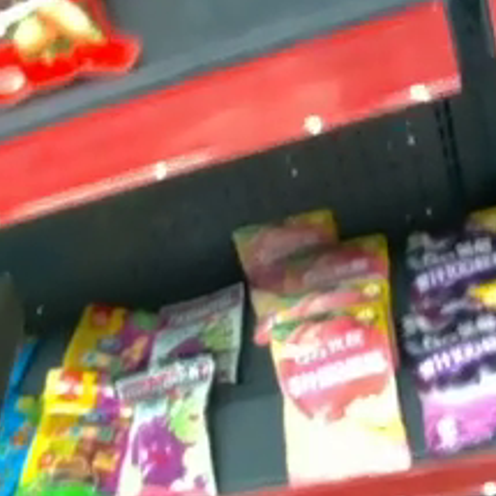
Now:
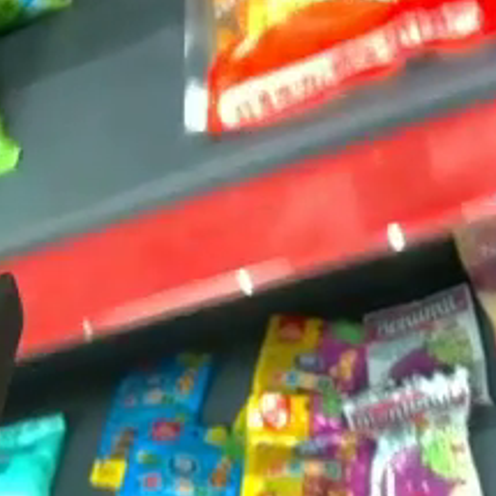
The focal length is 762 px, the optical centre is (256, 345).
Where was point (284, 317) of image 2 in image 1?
[97, 306]
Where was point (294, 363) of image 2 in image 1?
[95, 345]
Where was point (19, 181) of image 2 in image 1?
out of view
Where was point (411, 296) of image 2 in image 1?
[200, 292]
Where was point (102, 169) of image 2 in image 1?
out of view
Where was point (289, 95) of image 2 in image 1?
out of view
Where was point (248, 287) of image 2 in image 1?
out of view
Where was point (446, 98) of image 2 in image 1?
out of view
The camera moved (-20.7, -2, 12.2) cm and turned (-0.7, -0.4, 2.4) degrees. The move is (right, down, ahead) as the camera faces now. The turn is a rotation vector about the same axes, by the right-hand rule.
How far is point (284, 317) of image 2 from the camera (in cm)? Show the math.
In image 1: (97, 306)
Lens distortion: small
With the camera's turn undone = (97, 306) rotated by (0.7, 0.4, -2.4) degrees = (101, 303)
Parallax in x = 101 - 284 = -183 px
Pixels from centre = 101 - 256 = -155 px
Depth = (focal length · move right - pixels from centre · move ahead) / parallax = (762 · (-20.7) - (-155) · 12.2) / (-183) = (-15773.4 - (-1891)) / (-183) = -13882.4 / (-183) = 75.9 cm
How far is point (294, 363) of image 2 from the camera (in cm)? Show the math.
In image 1: (95, 345)
Lens distortion: small
With the camera's turn undone = (95, 345) rotated by (0.7, 0.4, -2.4) degrees = (100, 342)
Parallax in x = 100 - 294 = -194 px
Pixels from centre = 100 - 256 = -156 px
Depth = (focal length · move right - pixels from centre · move ahead) / parallax = (762 · (-20.7) - (-156) · 12.2) / (-194) = (-15773.4 - (-1903.2)) / (-194) = -13870.2 / (-194) = 71.5 cm
